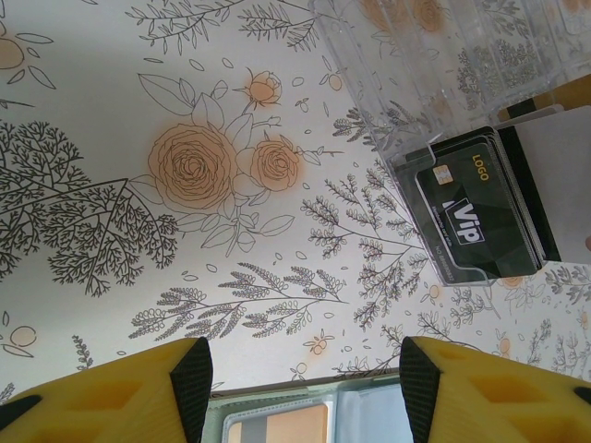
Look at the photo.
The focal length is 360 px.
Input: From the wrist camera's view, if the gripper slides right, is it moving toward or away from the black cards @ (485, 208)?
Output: toward
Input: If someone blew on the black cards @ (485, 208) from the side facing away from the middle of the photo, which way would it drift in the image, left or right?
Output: left
